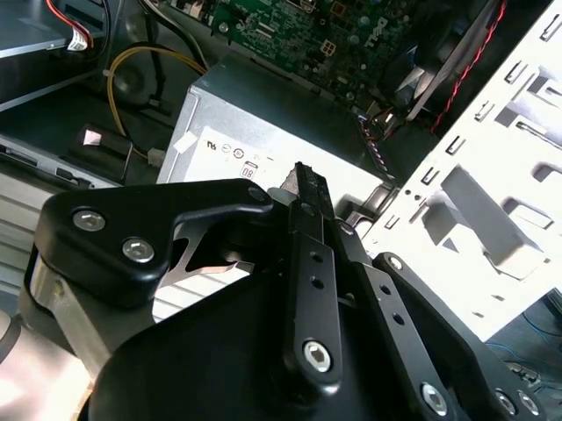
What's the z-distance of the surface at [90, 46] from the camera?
27.7 centimetres.
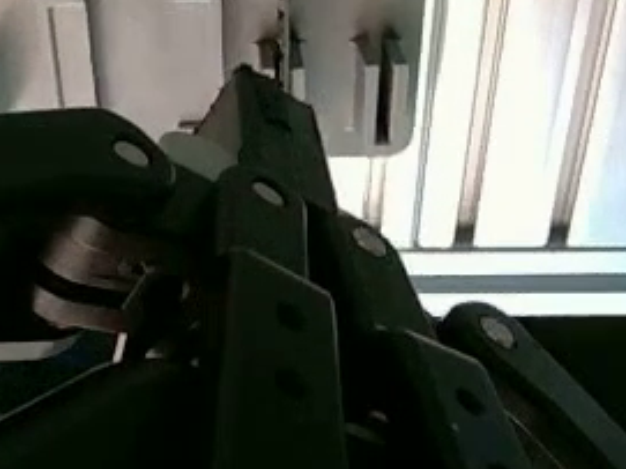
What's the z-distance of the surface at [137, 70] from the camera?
33.5 centimetres.
